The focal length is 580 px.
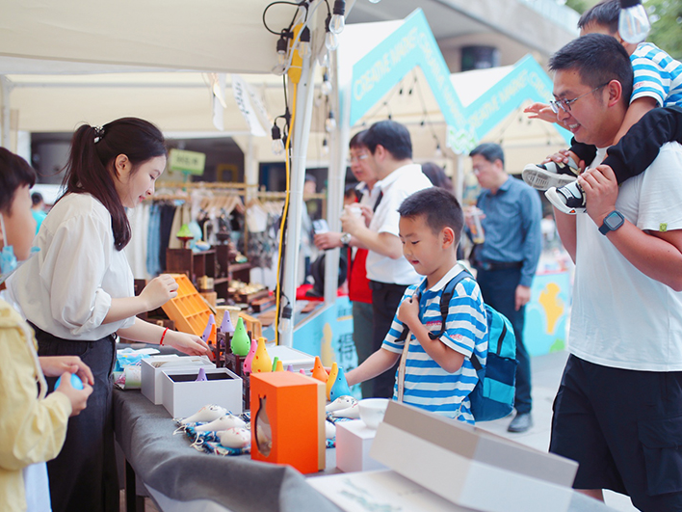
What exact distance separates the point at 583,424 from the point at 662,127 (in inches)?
32.6

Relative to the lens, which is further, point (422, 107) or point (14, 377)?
point (422, 107)

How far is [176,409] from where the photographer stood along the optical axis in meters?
1.69

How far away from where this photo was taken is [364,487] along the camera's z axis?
3.64ft

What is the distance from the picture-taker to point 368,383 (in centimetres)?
330

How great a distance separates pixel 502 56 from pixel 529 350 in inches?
593

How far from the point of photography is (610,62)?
1514mm

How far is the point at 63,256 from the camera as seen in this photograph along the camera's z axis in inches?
64.6

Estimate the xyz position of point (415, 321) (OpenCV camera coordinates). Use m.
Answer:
(0.24, 0.21, 1.83)

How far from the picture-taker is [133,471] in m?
2.03

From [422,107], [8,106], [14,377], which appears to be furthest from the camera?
[422,107]

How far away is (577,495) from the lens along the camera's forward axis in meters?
1.15

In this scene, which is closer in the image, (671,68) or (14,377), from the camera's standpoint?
(14,377)

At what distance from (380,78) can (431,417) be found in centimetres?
387

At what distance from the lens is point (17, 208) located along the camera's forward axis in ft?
3.87

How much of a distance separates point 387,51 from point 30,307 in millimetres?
3609

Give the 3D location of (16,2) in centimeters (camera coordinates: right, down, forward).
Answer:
(-140, -110, 252)

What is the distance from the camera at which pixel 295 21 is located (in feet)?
9.18

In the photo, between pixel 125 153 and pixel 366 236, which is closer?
pixel 125 153

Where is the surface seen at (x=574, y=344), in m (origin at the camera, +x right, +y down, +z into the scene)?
(0.68, 0.26, 1.68)

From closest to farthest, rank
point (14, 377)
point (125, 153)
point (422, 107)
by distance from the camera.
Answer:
1. point (14, 377)
2. point (125, 153)
3. point (422, 107)

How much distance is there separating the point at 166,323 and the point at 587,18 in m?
2.31

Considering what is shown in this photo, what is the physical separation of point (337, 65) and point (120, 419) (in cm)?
315
